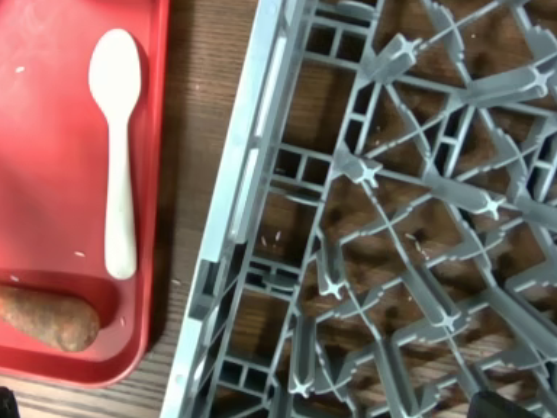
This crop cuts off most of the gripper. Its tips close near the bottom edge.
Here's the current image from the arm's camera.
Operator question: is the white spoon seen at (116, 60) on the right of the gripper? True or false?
false
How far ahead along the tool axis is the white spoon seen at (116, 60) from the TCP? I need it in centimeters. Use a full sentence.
Projected onto the approach axis, the distance from the fingertips to the white spoon seen at (116, 60) comes to 23.8 cm.
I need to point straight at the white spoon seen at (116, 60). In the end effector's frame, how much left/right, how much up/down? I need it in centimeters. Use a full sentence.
The in-plane displacement from the gripper axis to the white spoon seen at (116, 60) amounts to 7.9 cm to the left and 5.2 cm up.
